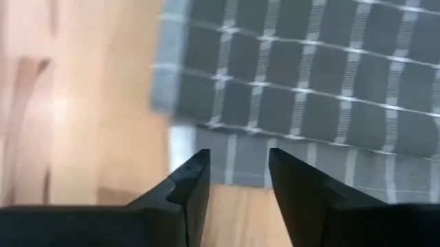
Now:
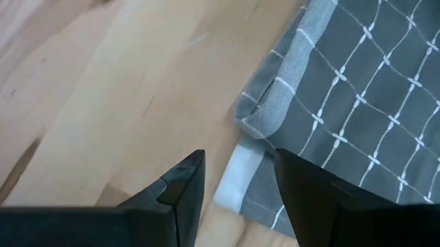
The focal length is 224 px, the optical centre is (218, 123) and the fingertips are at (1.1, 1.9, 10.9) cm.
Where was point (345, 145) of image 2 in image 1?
[268, 89]
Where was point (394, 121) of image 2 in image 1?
[313, 43]
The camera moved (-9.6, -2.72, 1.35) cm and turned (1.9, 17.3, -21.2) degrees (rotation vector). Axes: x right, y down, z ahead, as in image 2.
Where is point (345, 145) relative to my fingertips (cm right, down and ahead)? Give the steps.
Match in image 1: (268, 89)
Lens distortion: small
Without the rotation = (268, 89) rotated by (-1.9, -17.3, 21.2) degrees = (208, 105)
Parallax in x = 208 − 345 = -137 px
Pixels from centre = 208 − 218 = -10 px
Depth = (focal length × move right − pixels from centre × move ahead) / parallax = (224 × (-9.6) − (-10) × 1.35) / (-137) = (-2150.4 − (-13.5)) / (-137) = -2136.9 / (-137) = 15.6 cm
Right of the camera = (x − centre x) × depth / focal length = (345 − 218) × 15.6 / 224 = 8.8 cm
Down from the camera = (y − centre y) × depth / focal length = (145 − 123) × 15.6 / 224 = 1.5 cm
From the fingertips = (right, down, depth) − fingertips = (8.8, 1.5, 15.6) − (1.1, 1.9, 10.9) = (7.7, -0.4, 4.7) cm
Would the fingertips close on that exact spot? no
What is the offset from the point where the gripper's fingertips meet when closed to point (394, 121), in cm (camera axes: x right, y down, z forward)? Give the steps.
Match in image 1: (313, 43)
Lens distortion: small
Without the rotation = (313, 43) rotated by (-1.9, -17.3, 21.2) degrees = (260, 82)
Parallax in x = 260 − 394 = -134 px
Pixels from centre = 260 − 218 = 42 px
Depth = (focal length × move right − pixels from centre × move ahead) / parallax = (224 × (-9.6) − 42 × 1.35) / (-134) = (-2150.4 − 56.7) / (-134) = -2207.1 / (-134) = 16.5 cm
Right of the camera = (x − centre x) × depth / focal length = (394 − 218) × 16.5 / 224 = 13.0 cm
Down from the camera = (y − centre y) × depth / focal length = (121 − 123) × 16.5 / 224 = -0.1 cm
From the fingertips = (right, down, depth) − fingertips = (13.0, -0.1, 16.5) − (1.1, 1.9, 10.9) = (11.9, -2.0, 5.6) cm
Would the fingertips close on that exact spot? no
